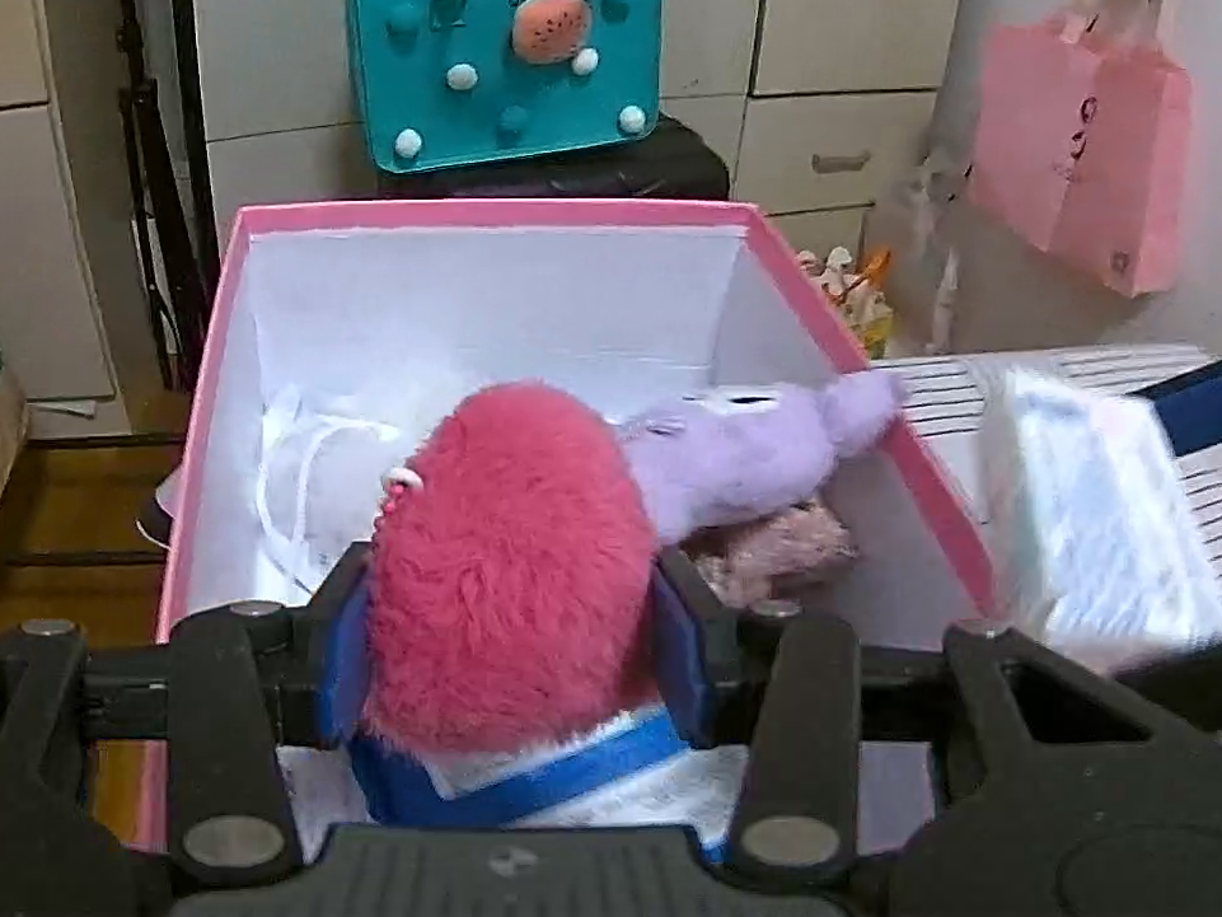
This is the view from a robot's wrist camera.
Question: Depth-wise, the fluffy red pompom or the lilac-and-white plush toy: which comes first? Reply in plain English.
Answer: Going with the fluffy red pompom.

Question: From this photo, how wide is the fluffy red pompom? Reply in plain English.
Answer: 4.1 cm, roughly.

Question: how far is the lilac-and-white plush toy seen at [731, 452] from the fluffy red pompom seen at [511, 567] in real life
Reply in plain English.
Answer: Around 13.0 cm, point to point.

